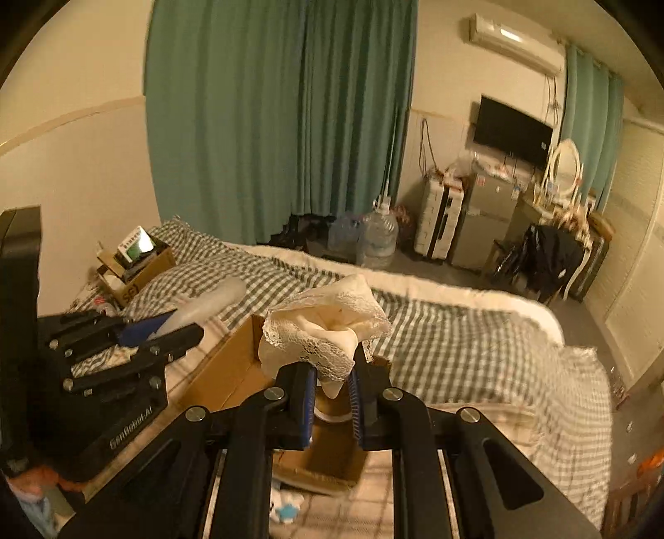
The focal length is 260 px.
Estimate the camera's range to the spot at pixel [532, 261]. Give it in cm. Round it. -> 105 cm
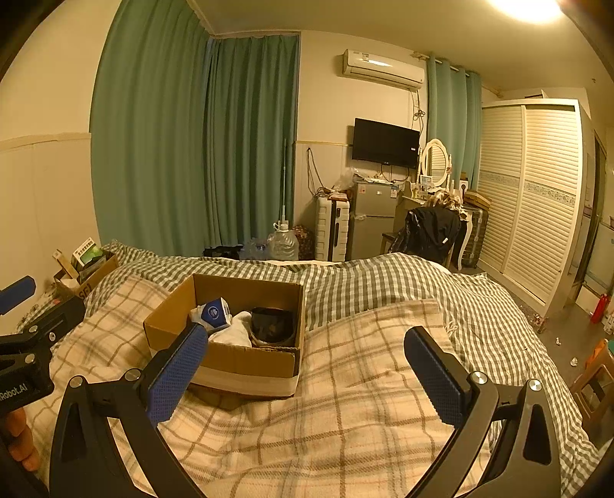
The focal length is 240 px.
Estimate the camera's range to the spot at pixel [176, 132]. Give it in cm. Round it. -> 142 cm
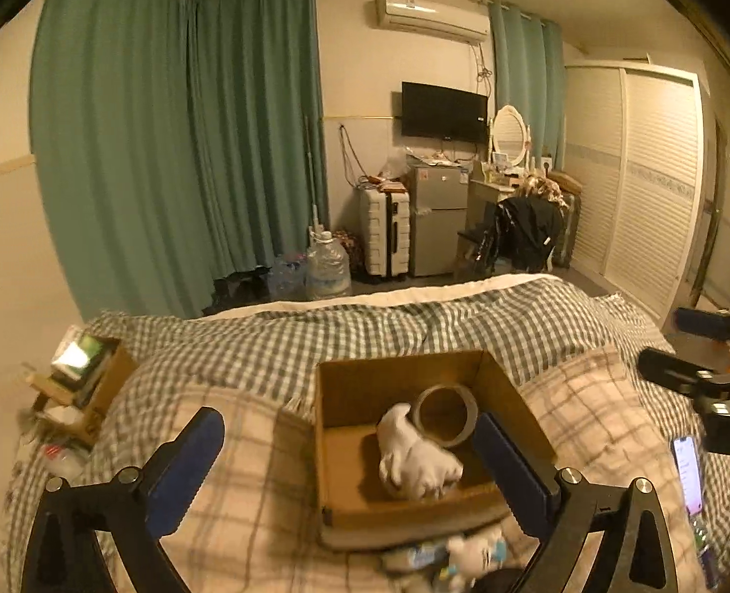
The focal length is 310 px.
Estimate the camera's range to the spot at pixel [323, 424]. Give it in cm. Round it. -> 37 cm
